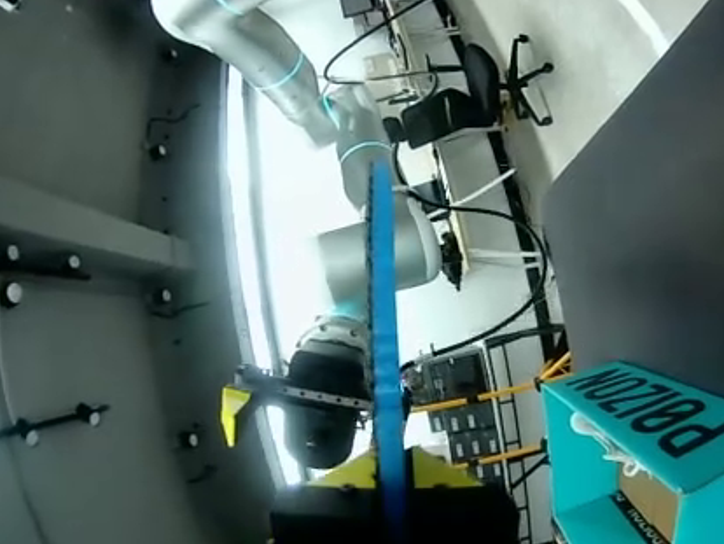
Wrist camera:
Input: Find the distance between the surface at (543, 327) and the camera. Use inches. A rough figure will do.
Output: 108 inches
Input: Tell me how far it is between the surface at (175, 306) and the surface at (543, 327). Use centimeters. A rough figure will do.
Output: 340 centimeters
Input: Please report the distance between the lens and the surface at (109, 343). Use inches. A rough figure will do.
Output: 95 inches
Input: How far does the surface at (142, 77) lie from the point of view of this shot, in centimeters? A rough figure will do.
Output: 321 centimeters
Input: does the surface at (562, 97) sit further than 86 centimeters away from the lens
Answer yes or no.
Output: Yes
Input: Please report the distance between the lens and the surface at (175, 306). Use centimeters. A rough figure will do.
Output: 334 centimeters
